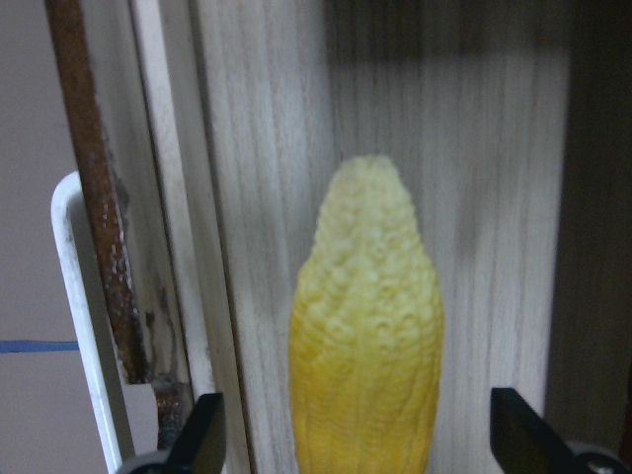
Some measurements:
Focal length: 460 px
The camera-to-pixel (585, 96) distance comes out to 7.6 inches.
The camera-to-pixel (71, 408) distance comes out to 14.6 inches.
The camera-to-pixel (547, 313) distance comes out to 8.7 inches.
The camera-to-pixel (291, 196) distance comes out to 7.7 inches.
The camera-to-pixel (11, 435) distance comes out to 14.7 inches.
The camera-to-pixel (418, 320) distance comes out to 5.9 inches.
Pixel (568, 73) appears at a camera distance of 7.5 inches.
